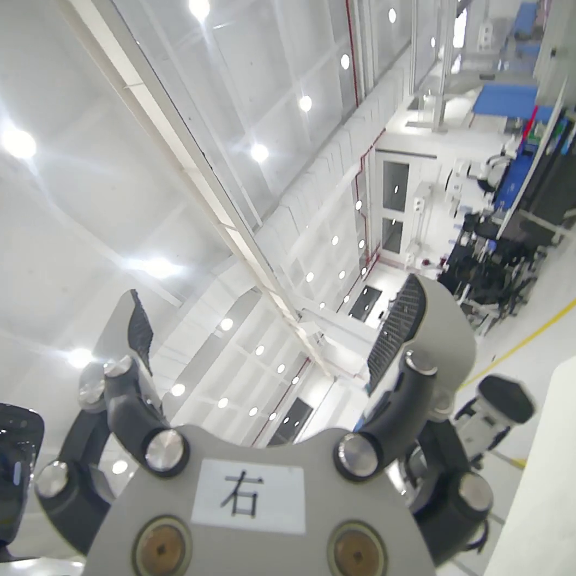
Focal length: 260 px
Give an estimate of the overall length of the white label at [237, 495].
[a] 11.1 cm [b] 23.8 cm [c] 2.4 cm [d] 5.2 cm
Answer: [c] 2.4 cm
